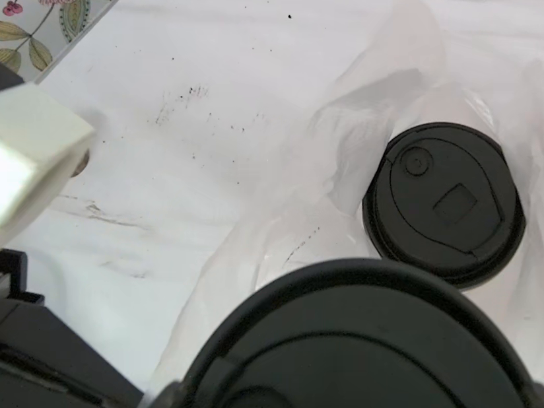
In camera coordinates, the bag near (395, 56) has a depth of 449 millimetres.
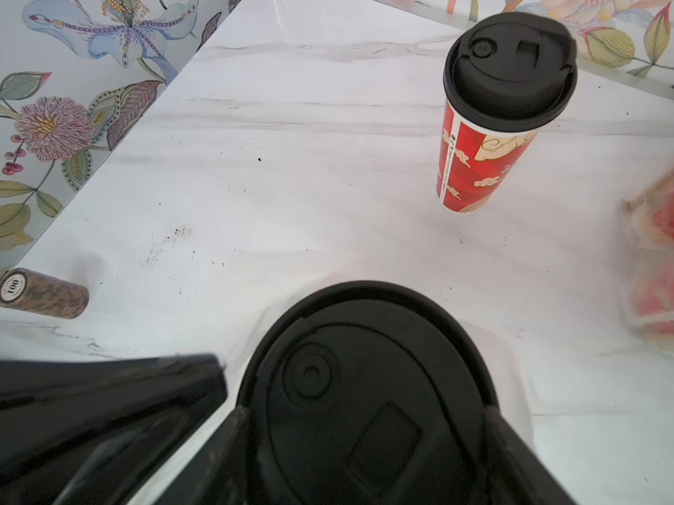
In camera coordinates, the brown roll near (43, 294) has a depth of 369 millimetres.
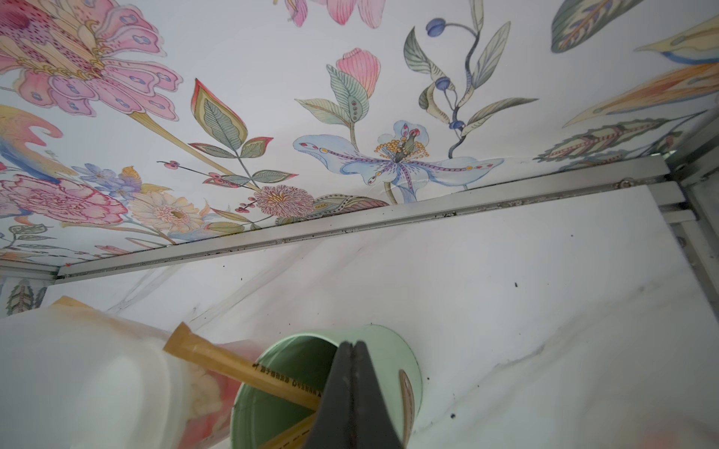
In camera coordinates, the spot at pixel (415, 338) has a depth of 280 millimetres.
